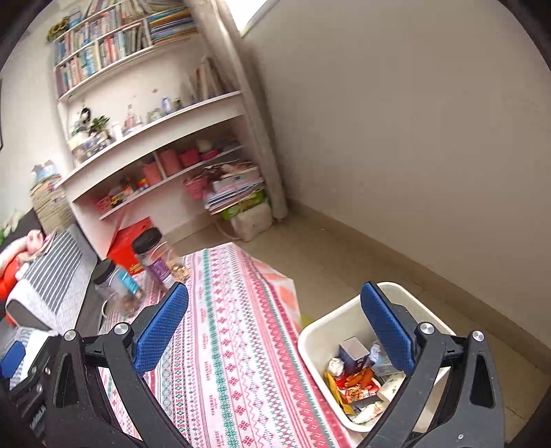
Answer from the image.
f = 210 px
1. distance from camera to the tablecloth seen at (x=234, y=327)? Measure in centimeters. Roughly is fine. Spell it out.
thirty-eight centimetres
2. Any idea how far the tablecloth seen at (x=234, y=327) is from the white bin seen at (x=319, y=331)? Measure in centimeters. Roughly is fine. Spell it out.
sixteen centimetres
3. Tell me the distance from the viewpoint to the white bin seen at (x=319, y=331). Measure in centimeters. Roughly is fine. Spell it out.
thirty-four centimetres
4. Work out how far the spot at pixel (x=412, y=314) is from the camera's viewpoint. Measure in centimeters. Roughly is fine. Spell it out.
thirty centimetres
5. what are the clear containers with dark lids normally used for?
storing food or small items
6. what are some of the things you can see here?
there are shelves of books, clear jars with dark lids, a table with a patterned cloth, and a white bin with colourful items in it.
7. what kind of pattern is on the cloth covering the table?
rows of small printed motifs with stripes
